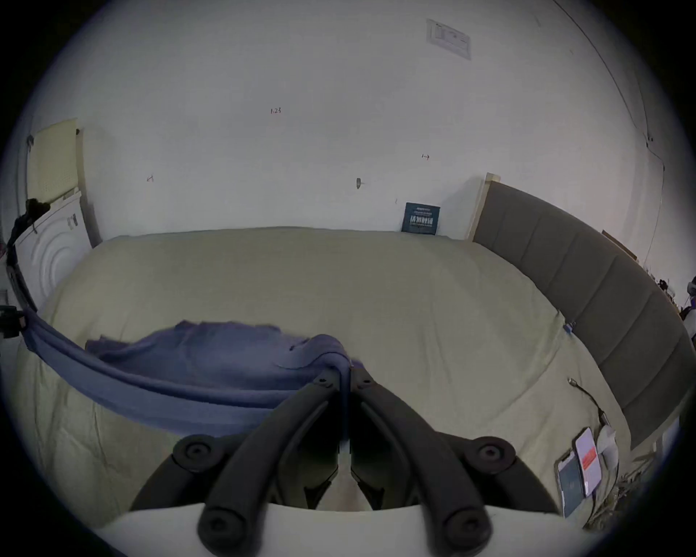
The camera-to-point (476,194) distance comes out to 81 cm.
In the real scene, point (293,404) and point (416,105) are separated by 94 cm, point to point.
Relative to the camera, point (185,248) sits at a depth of 58 cm.
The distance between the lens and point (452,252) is 70 cm.
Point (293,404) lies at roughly 7 cm from the camera.
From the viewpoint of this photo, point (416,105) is 59 cm away.
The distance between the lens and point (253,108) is 54 cm.
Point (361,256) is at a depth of 61 cm.
